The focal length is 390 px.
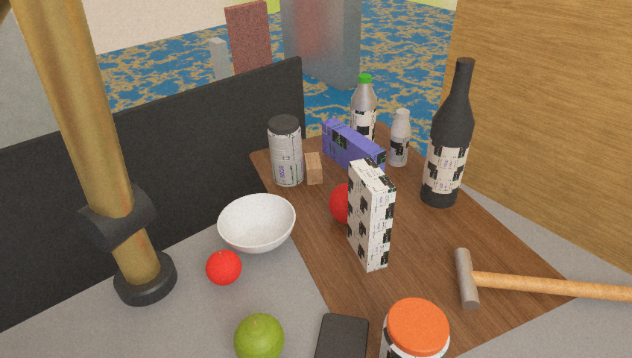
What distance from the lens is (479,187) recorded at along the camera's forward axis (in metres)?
1.162

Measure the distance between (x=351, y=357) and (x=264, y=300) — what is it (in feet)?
0.567

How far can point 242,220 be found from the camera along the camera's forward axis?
778mm

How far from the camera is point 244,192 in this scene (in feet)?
4.242

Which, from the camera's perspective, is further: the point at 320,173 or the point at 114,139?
the point at 320,173

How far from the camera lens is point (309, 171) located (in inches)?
33.82

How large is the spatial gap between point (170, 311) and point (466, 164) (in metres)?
0.910

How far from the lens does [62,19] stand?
1.171ft

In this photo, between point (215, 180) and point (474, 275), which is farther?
point (215, 180)

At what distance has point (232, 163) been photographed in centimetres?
120.4

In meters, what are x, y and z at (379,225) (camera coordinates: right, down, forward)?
(0.101, 0.074, 0.617)

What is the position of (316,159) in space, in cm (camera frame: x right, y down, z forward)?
(0.1, -4.5, 88.4)

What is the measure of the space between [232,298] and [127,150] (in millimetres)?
538

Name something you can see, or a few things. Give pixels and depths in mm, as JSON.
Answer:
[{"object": "box", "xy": [370, 212], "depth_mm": 596}, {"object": "bowl", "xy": [256, 222], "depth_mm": 786}, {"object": "bottle", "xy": [399, 139], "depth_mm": 878}]

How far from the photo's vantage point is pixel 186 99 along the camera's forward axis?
3.316 feet

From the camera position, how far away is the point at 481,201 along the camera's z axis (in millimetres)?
821

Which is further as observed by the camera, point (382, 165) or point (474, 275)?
point (382, 165)

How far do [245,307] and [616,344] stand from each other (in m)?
0.560
